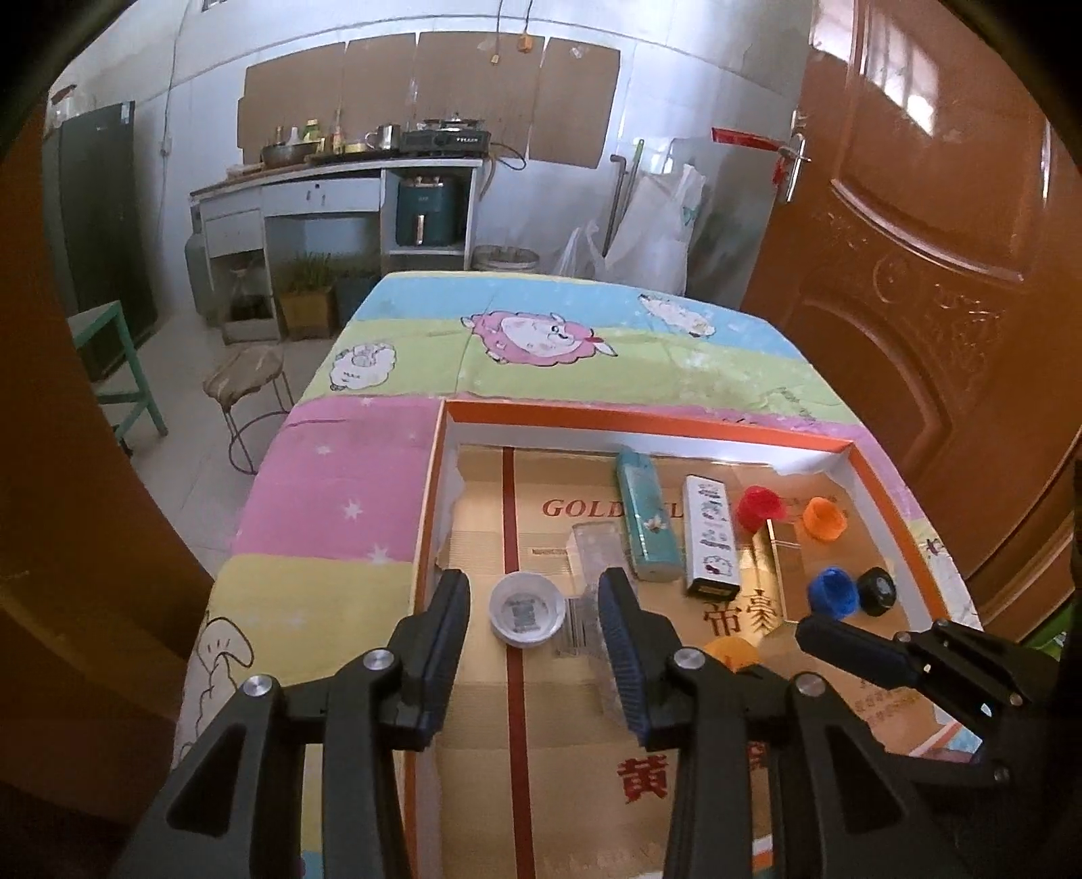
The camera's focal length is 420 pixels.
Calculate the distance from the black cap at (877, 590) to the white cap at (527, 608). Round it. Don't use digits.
eight inches

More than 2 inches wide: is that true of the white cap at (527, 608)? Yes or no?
no

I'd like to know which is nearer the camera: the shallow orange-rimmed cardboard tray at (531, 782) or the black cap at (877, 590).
the shallow orange-rimmed cardboard tray

